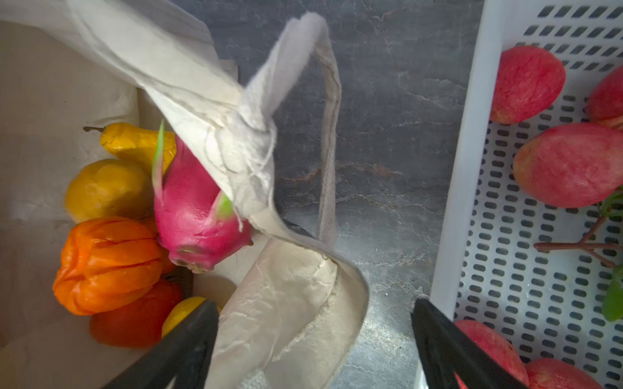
### fingertips to the small yellow fruit @ (109, 189) under 30 cm?
Options: Yes | No
Yes

### How far are you from the ribbed orange pumpkin @ (111, 264)? Measure from the fingertips.
Options: 10.0 cm | 16.6 cm | 6.0 cm
16.6 cm

